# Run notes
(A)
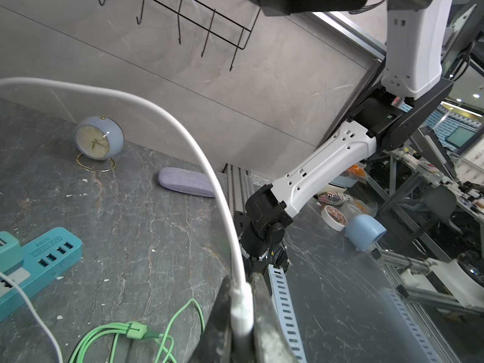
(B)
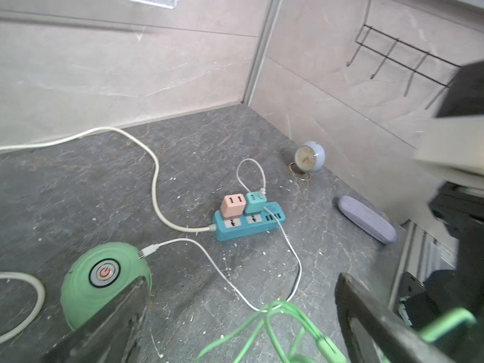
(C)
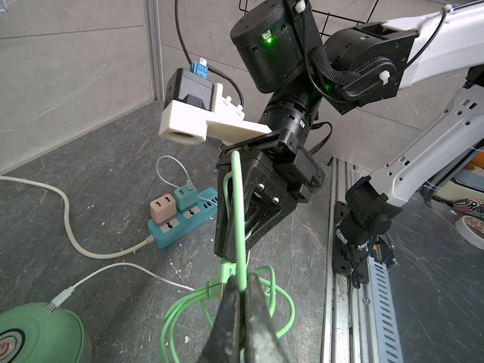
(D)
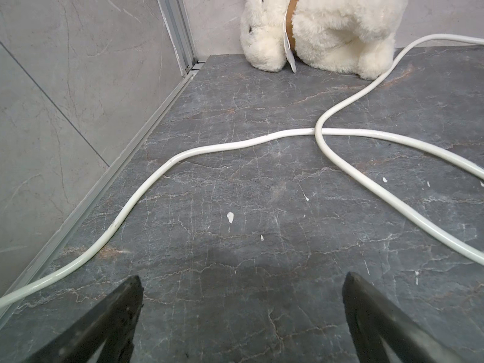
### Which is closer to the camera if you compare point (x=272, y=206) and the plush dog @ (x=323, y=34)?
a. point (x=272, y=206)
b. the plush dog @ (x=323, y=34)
a

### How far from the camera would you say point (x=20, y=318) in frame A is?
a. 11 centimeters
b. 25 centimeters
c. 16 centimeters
b

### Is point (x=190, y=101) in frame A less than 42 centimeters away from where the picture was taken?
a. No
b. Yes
a

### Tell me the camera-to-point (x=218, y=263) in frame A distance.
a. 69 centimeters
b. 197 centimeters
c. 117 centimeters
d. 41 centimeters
d

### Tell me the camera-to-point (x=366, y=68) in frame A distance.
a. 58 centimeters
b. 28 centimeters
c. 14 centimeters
a

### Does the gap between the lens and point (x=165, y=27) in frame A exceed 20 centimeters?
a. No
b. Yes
b

